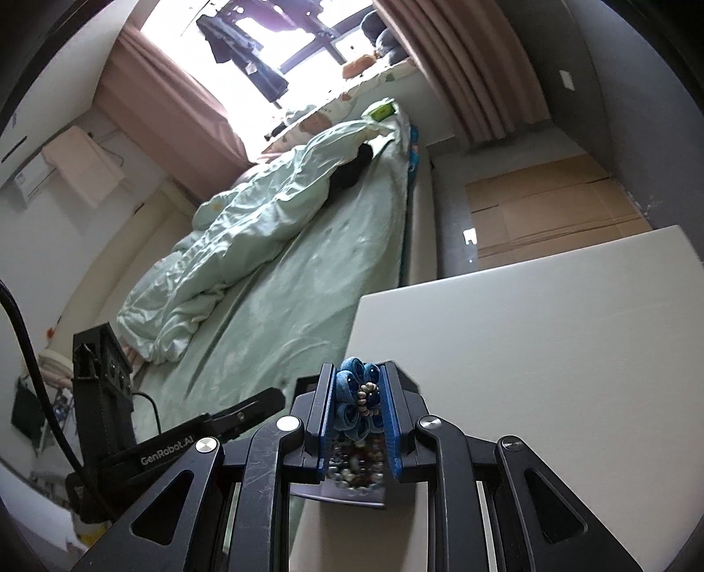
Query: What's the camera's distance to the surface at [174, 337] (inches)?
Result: Estimated at 28.4 inches.
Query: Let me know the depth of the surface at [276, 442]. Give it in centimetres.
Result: 6.9 centimetres, roughly.
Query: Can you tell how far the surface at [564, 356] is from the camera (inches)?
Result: Maybe 6.7 inches.
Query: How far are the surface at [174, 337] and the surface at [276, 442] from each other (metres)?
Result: Just about 0.859 metres.
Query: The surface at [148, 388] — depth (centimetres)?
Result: About 76.8 centimetres from the camera.
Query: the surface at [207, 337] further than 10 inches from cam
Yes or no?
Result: Yes
